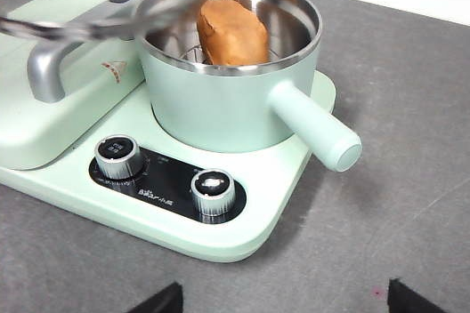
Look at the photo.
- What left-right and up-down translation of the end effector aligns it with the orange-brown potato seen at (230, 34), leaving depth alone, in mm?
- Left: 45mm and up: 79mm.
